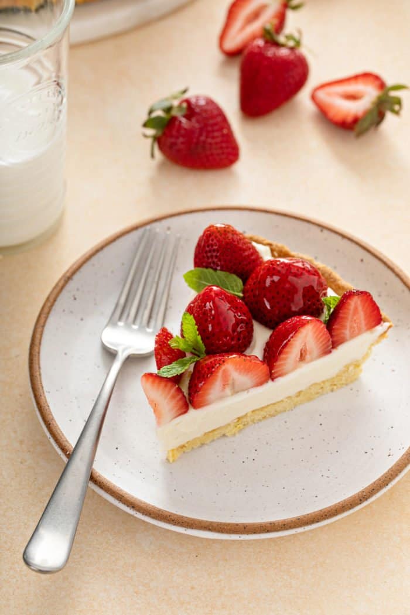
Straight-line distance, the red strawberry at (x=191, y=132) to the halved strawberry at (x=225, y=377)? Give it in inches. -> Roughly 7.0 inches
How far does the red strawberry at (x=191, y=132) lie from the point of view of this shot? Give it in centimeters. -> Roughly 57.9 centimeters
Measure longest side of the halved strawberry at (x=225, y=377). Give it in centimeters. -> Roughly 3.2 centimeters
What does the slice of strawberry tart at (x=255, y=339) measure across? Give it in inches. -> Roughly 3.1 inches
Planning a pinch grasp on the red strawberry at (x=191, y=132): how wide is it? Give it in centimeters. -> Roughly 3.8 centimeters
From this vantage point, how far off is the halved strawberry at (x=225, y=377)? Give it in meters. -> Roughly 0.446 meters
